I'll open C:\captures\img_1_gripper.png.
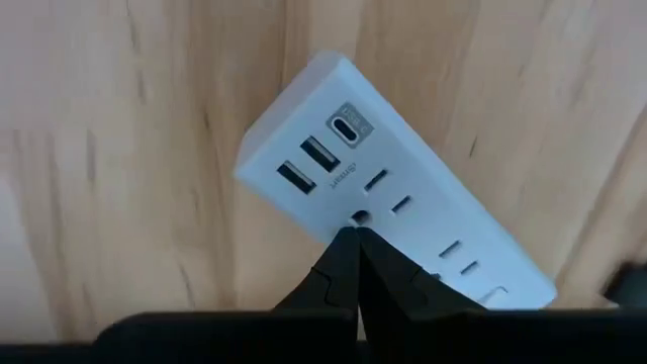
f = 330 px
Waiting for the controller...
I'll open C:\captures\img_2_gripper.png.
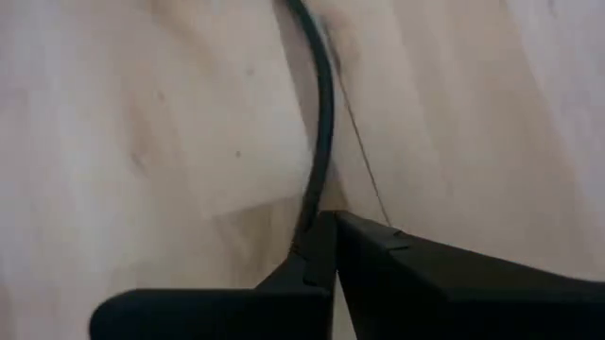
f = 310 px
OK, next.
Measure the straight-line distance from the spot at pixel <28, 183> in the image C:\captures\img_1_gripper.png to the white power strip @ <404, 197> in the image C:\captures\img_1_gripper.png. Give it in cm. 14.9cm
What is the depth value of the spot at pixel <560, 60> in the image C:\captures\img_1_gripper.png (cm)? 12.9cm
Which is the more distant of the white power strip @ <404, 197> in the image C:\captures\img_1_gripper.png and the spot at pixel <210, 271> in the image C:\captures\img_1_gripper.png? the spot at pixel <210, 271> in the image C:\captures\img_1_gripper.png
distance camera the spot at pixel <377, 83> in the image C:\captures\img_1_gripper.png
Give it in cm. 12.7cm
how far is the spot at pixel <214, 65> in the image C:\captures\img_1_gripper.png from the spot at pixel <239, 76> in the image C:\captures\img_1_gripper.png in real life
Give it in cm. 0.9cm
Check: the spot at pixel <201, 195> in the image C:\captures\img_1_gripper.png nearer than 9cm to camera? no
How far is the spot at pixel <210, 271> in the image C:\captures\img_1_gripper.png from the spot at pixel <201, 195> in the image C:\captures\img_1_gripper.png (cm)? 4.1cm
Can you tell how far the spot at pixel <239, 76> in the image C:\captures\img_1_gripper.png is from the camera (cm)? 12.2cm
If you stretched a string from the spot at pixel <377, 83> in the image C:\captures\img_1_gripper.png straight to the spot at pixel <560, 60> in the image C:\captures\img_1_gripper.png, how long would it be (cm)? 7.4cm
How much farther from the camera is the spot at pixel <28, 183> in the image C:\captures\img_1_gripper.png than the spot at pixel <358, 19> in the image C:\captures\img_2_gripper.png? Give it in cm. 2.0cm
